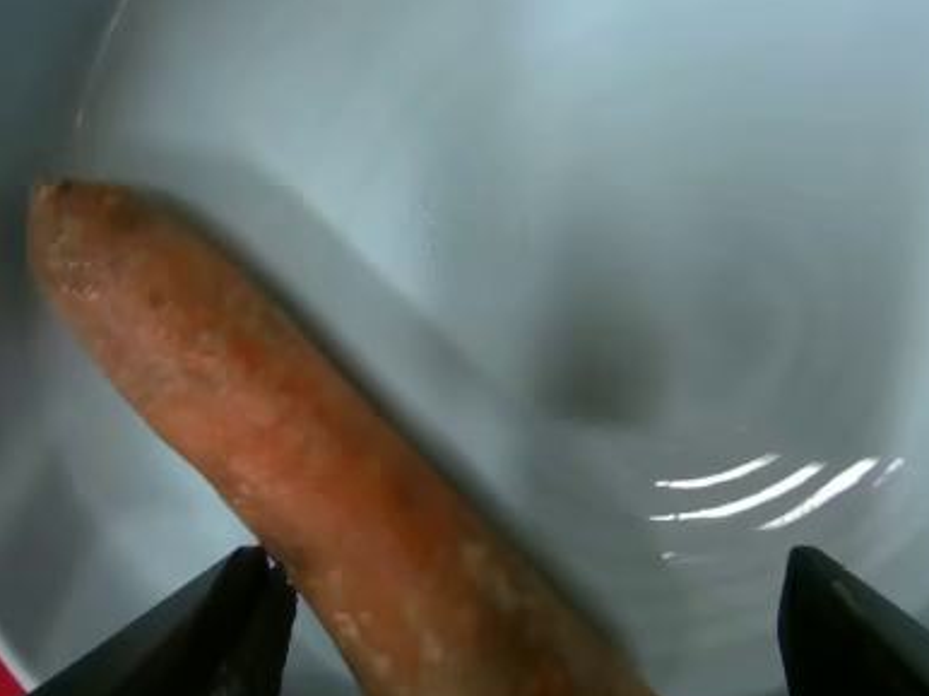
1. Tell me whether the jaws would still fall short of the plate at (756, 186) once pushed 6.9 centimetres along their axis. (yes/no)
no
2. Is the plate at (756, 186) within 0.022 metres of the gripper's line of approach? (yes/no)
no
